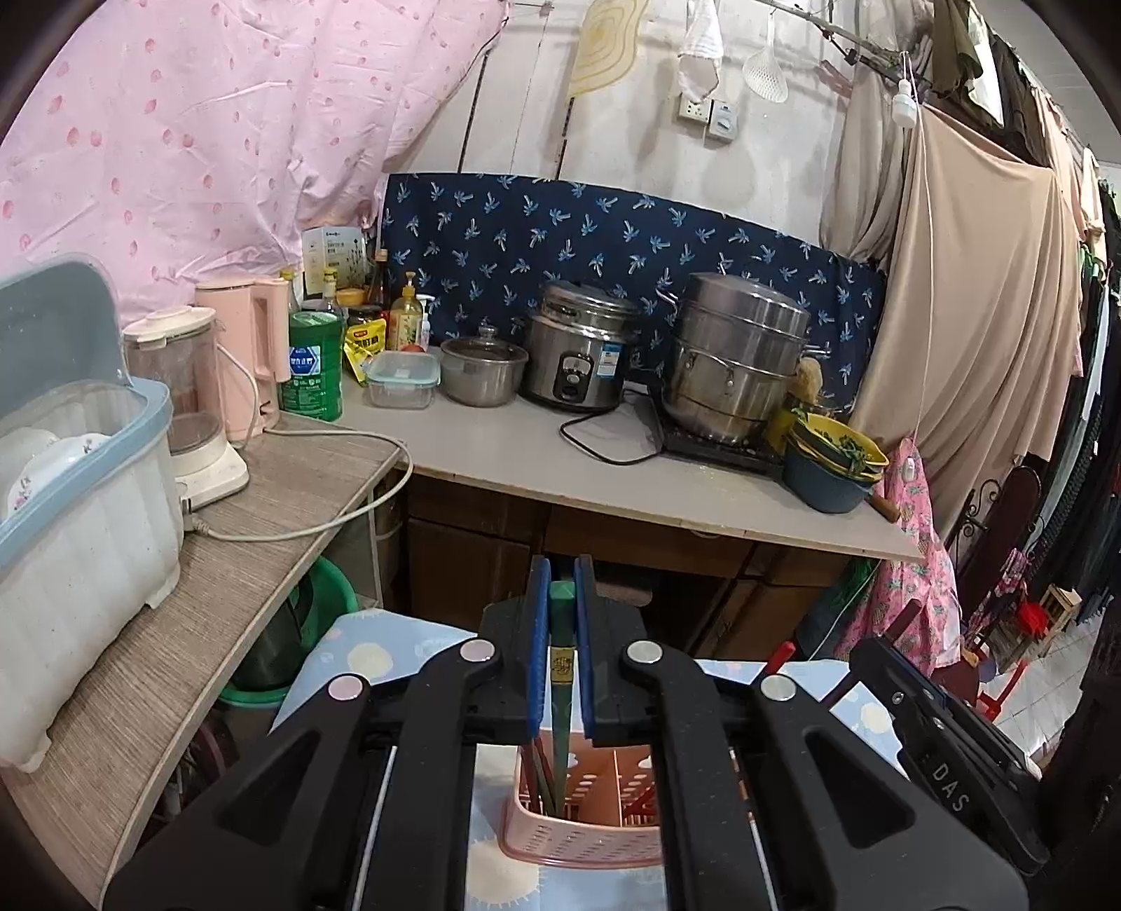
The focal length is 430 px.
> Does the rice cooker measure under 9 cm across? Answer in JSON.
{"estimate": false}
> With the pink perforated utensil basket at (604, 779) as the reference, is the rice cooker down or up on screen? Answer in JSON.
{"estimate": "up"}
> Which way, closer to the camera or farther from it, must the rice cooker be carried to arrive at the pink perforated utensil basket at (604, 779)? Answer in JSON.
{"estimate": "closer"}
